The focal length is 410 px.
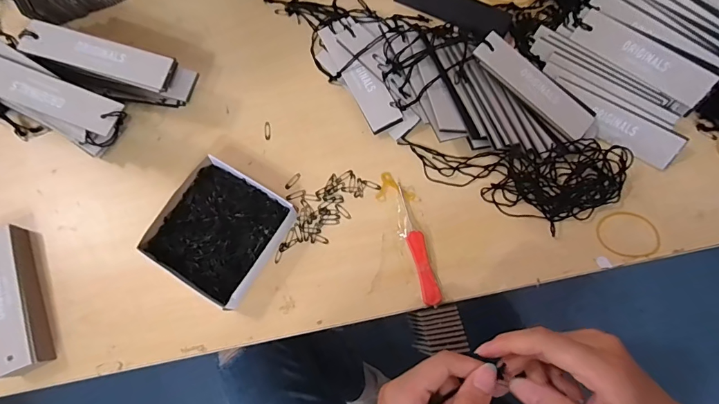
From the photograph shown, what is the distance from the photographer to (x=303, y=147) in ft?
1.316

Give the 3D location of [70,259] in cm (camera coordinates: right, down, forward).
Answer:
(-26.6, 5.2, 37.4)

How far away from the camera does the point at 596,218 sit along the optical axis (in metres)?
0.366

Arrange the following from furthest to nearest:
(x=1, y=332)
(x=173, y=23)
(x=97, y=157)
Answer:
(x=173, y=23) > (x=97, y=157) > (x=1, y=332)

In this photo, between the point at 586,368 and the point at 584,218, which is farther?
the point at 584,218

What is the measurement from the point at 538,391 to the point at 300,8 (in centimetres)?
42.0

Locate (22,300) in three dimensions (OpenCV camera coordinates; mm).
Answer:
(-287, 84, 347)

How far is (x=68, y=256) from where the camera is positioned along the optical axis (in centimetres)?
37.5

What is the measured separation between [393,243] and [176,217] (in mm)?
197

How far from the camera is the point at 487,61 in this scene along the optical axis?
37.4 cm

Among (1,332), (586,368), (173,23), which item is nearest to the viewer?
(586,368)

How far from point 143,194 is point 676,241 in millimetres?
490

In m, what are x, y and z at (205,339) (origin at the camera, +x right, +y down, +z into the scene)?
(-0.134, 0.119, 0.354)

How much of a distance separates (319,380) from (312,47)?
1.465 feet

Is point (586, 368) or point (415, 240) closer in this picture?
point (586, 368)

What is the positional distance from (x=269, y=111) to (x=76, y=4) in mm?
243

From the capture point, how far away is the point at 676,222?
365 millimetres

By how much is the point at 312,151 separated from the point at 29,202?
274 mm

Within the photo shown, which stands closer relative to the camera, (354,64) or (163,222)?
(163,222)

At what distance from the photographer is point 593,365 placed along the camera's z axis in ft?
0.798

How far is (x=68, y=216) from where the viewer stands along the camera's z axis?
0.386 meters

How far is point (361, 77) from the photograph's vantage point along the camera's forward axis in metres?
0.403

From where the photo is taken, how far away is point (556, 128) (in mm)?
376
